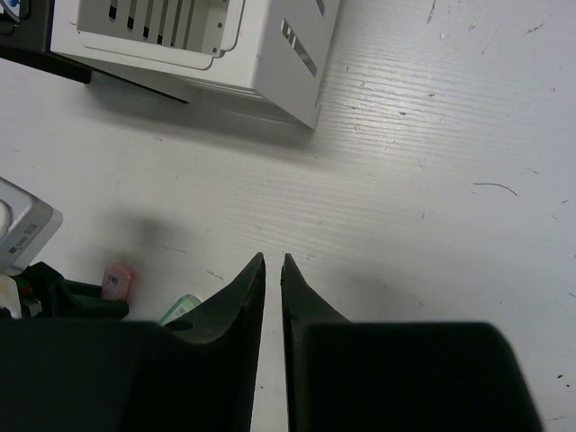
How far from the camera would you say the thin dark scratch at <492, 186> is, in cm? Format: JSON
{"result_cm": 23.7}

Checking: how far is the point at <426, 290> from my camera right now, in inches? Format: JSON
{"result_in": 10.1}

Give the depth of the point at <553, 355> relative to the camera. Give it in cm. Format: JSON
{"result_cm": 24.0}

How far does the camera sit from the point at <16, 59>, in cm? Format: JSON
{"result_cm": 25.1}

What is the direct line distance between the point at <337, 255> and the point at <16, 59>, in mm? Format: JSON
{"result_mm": 273}

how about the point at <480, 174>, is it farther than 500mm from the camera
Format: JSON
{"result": false}

